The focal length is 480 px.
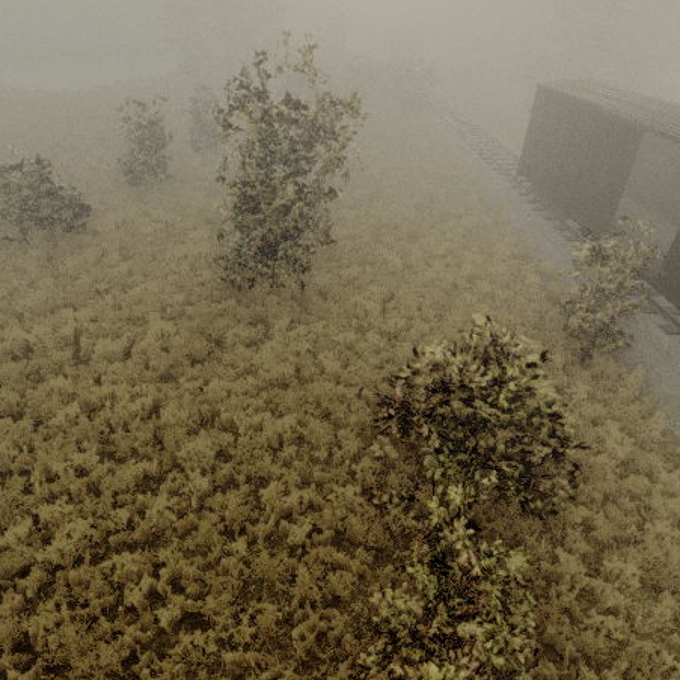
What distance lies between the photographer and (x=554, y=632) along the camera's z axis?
7.26 m

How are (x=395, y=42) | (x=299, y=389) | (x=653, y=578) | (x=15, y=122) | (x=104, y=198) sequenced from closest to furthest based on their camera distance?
1. (x=653, y=578)
2. (x=299, y=389)
3. (x=104, y=198)
4. (x=15, y=122)
5. (x=395, y=42)

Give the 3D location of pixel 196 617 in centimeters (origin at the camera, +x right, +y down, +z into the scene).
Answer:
(-215, 416, 755)

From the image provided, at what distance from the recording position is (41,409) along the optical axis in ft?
34.0

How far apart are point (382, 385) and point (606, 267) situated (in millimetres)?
6118

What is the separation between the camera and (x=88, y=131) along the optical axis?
29.9 m

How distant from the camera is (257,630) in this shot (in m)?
7.29

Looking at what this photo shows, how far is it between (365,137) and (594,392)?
84.1 ft

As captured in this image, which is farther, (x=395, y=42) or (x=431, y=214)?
(x=395, y=42)

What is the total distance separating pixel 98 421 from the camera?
10.0 metres

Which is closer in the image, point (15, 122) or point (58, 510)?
point (58, 510)

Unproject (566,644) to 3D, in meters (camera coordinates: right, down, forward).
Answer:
(3.27, 4.38, 7.12)

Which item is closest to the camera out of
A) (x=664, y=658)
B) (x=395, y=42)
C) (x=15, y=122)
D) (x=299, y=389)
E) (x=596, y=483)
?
(x=664, y=658)

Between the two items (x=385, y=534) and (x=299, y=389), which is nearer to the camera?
(x=385, y=534)

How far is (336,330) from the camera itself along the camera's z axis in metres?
13.1

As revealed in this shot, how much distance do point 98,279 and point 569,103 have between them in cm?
1743

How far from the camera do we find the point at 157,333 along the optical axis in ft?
41.5

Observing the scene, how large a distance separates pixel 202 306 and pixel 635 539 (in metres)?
11.2

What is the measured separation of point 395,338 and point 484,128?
2744 cm
